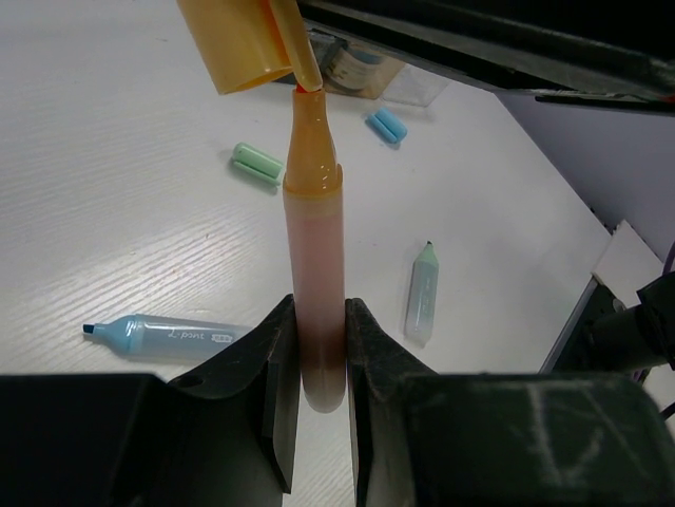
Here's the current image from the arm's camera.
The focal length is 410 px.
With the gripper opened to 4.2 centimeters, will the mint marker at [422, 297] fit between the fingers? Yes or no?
yes
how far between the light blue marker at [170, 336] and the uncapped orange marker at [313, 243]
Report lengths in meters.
0.18 meters
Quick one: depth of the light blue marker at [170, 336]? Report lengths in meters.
0.24 meters
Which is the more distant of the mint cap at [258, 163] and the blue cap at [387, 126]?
the blue cap
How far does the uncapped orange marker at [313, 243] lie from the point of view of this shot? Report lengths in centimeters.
10 centimeters
